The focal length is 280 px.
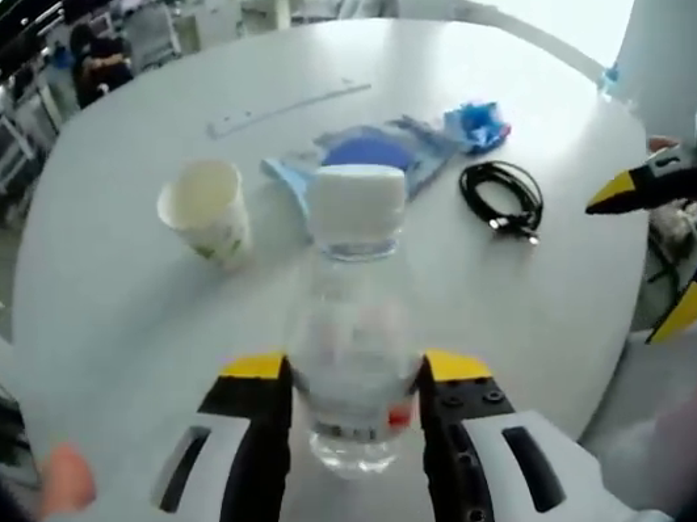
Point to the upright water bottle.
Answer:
[352, 321]

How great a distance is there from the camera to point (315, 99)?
1.311ft

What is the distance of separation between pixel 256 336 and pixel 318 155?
0.206 m

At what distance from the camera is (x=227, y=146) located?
0.331 metres

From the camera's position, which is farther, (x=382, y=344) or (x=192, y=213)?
(x=192, y=213)

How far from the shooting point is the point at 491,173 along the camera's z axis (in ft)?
1.026

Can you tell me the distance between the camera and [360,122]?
1.197ft

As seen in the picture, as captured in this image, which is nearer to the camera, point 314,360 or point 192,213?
point 314,360

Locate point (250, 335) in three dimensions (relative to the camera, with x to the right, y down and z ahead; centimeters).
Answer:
(-7.9, 6.1, 21.0)

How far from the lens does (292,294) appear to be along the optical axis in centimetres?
23.0

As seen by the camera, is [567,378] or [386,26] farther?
[386,26]

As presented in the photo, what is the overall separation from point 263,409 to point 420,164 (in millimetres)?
303

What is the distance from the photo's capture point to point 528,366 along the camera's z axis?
198mm

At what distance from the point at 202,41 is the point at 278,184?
2915mm

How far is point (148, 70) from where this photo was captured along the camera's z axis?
1.655m

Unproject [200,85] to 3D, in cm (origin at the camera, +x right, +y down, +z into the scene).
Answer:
(-32.4, -36.8, 44.9)

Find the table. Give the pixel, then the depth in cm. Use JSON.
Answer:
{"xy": [120, 308], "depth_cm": 20.8}

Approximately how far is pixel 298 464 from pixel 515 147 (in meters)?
0.491

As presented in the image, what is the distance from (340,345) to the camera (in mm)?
88
